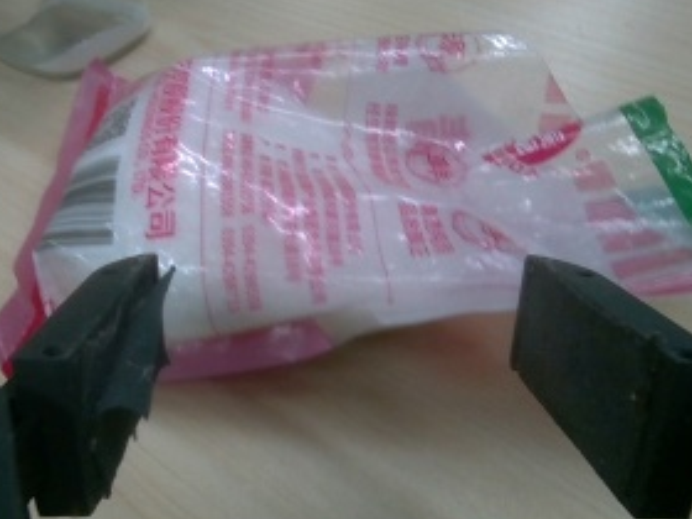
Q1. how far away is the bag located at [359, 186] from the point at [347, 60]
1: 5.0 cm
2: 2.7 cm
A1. 1: 5.0 cm

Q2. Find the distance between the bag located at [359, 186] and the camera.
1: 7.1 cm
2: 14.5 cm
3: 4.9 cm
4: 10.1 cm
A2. 2: 14.5 cm

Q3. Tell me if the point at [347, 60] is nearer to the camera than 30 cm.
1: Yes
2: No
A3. 1: Yes

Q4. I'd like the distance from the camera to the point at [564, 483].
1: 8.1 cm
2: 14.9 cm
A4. 2: 14.9 cm

